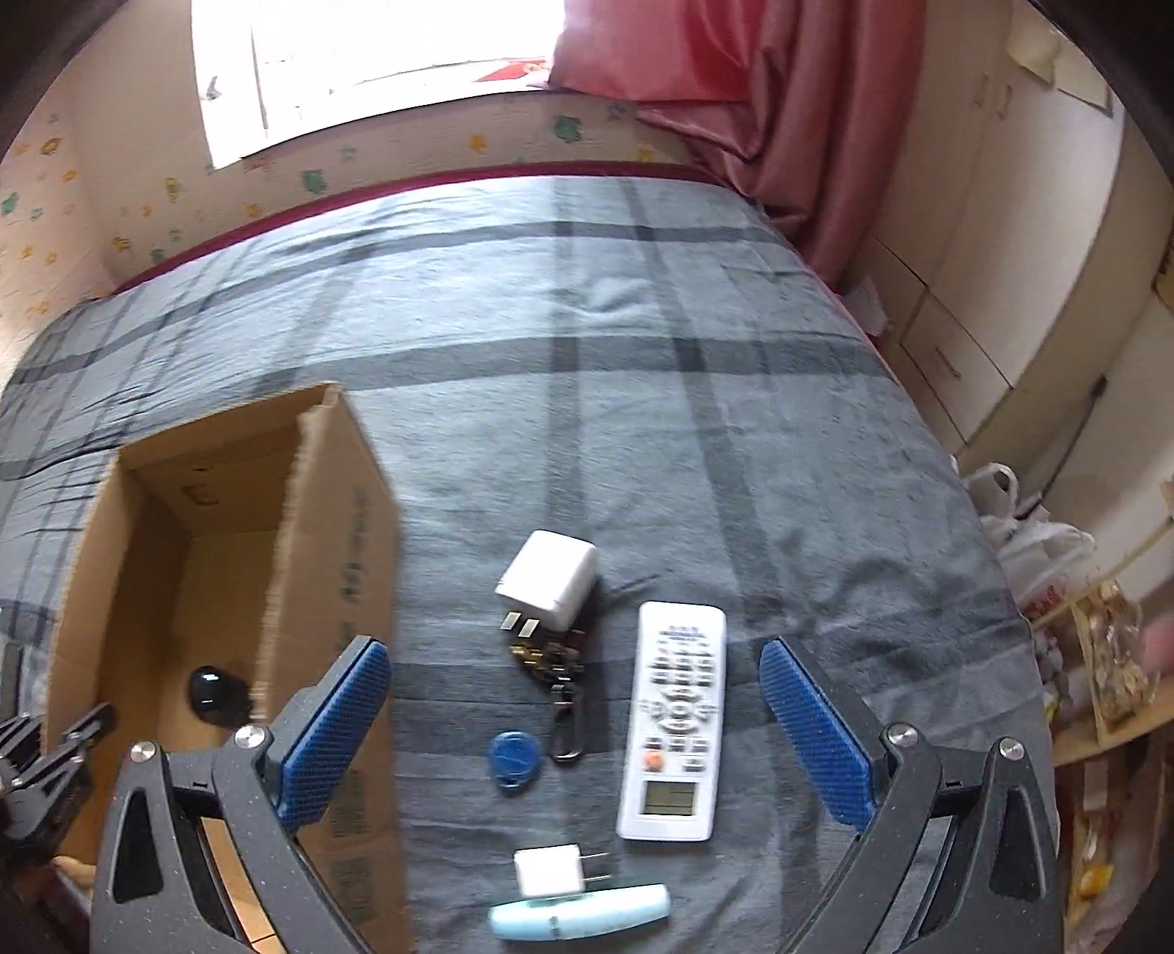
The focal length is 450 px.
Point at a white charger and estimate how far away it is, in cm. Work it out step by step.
Position in the image: (548, 581)
Opposite edges: (527, 619), (569, 536)
Span in pixels = √((569 - 527)² + (619 - 536)²) = 93 px
Physical span ≈ 5.4 cm
Distance from the camera = focal length × physical span / span in pixels = 450 × 5.4 / 93 = 26.1 cm
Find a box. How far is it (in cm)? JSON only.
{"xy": [242, 534], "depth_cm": 28.6}
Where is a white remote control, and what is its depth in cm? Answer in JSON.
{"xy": [679, 687], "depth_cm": 22.3}
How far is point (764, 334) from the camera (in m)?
0.423
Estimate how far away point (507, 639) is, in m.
0.253
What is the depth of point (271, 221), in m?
0.830
